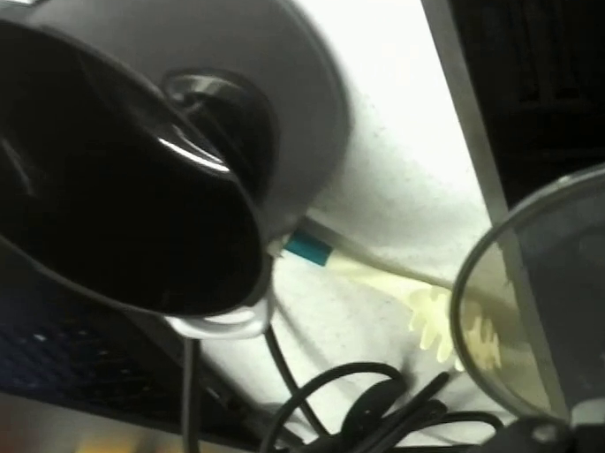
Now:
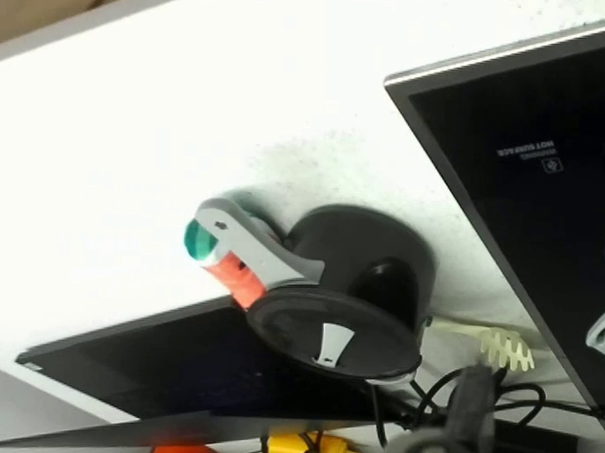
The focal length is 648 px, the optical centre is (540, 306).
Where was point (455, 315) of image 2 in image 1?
[374, 255]
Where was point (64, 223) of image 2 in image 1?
out of view
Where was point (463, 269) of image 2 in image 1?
[398, 145]
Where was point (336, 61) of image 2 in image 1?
out of view
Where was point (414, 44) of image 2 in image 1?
out of view
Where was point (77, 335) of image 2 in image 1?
out of view
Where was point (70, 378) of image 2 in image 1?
out of view
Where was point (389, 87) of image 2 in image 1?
out of view
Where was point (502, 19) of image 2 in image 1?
out of view
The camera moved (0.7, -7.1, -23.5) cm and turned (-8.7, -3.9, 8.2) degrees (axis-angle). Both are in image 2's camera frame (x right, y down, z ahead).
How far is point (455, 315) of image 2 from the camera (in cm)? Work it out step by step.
Match in image 1: (374, 255)
Lens distortion: small
With the camera's turn undone = (374, 255) rotated by (8.7, 3.9, -8.2) degrees = (405, 177)
Disparity in y = 177 - 315 = -138 px
Pixels from centre = 177 - 306 = -129 px
Depth = (focal length * move down - pixels from centre * move ahead) / disparity = (648 * (-7.1) - (-129) * (-23.5)) / (-138) = (-4600.8 - 3031.5) / (-138) = -7632.3 / (-138) = 55.3 cm
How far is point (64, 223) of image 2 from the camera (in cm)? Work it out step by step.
Match in image 1: out of view, so can't triangulate
Estimated depth ≈ 50.4 cm
